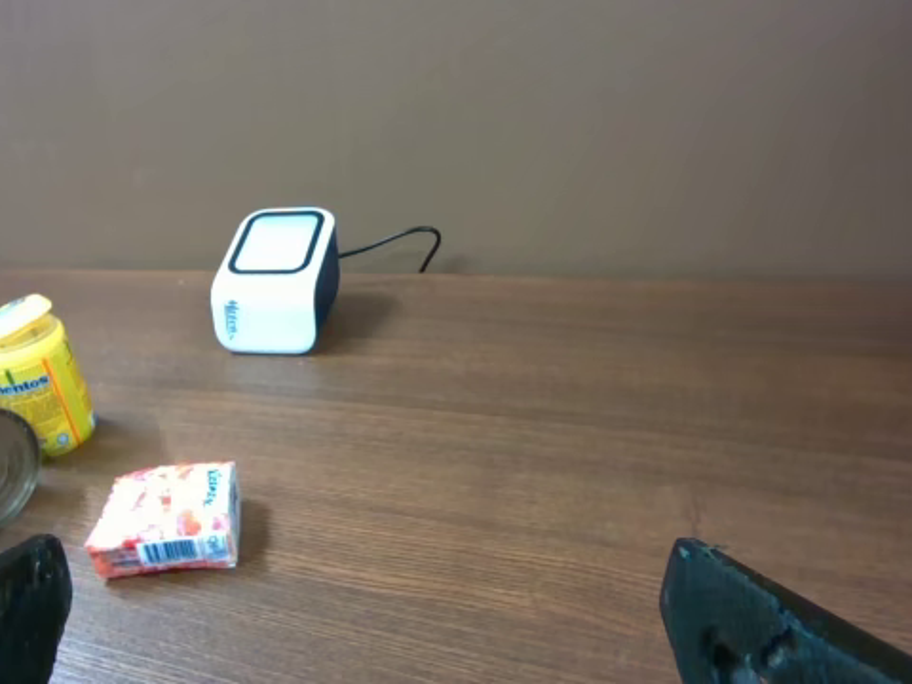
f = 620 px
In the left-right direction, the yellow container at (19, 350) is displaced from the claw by 21.8cm left.
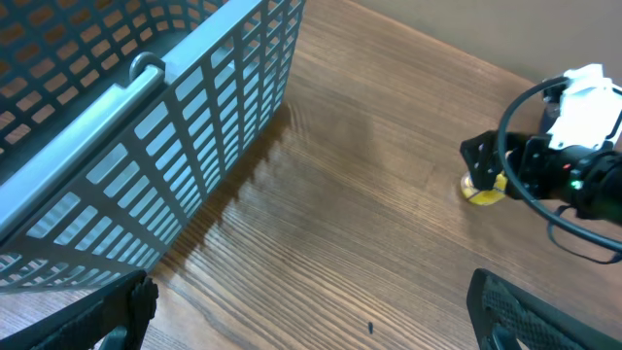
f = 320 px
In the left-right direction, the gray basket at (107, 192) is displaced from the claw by 12.8cm left.
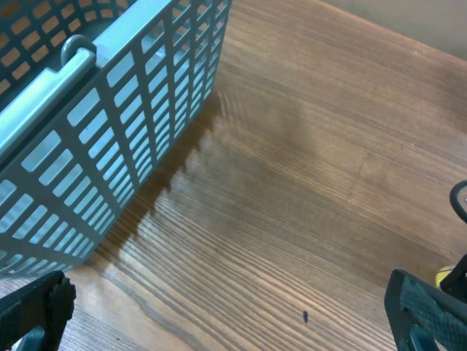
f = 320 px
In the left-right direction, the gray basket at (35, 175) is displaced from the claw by 11.4cm left.
